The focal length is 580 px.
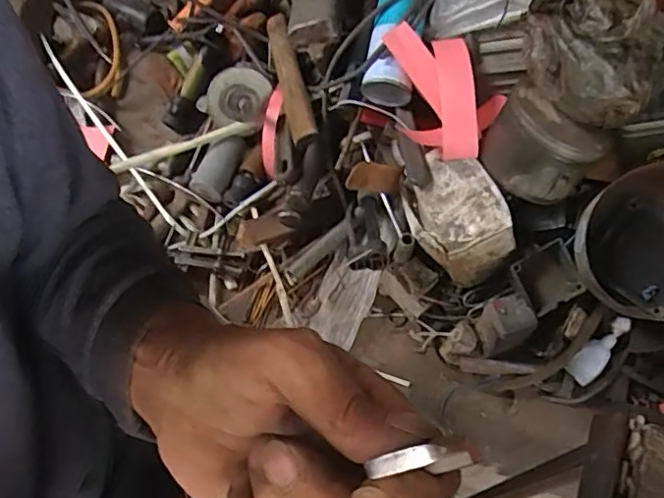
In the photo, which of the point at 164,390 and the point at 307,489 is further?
the point at 164,390

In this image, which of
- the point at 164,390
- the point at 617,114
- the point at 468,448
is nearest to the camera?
the point at 468,448

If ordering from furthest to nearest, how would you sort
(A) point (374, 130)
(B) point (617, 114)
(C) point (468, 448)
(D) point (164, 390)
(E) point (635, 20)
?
1. (A) point (374, 130)
2. (B) point (617, 114)
3. (E) point (635, 20)
4. (D) point (164, 390)
5. (C) point (468, 448)

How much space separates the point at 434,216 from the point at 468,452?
567 mm

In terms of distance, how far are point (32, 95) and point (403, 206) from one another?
53.6 cm

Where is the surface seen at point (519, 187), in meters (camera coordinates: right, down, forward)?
(0.225, -0.073, 0.692)

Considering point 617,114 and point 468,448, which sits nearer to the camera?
point 468,448

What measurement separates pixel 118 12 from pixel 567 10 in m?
0.850

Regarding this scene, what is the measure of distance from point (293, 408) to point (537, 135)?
0.541m

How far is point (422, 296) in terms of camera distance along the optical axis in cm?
77.1

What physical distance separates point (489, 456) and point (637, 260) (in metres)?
0.304

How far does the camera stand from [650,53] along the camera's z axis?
584mm

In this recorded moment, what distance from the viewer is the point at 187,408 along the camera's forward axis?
0.237 m

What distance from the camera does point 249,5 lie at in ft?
3.497

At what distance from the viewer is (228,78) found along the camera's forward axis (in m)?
0.860

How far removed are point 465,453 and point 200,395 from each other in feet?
0.353

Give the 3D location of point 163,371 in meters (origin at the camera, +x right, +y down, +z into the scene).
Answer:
(-0.075, 0.055, 0.255)

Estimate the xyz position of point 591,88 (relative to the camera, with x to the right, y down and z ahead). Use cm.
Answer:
(26.0, -15.8, 58.1)

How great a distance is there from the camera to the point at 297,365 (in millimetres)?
210

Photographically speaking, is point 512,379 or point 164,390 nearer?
point 164,390

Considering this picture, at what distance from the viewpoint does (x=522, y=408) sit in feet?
2.485

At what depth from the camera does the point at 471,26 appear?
76.6 centimetres

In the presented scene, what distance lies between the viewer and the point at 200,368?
0.751 feet
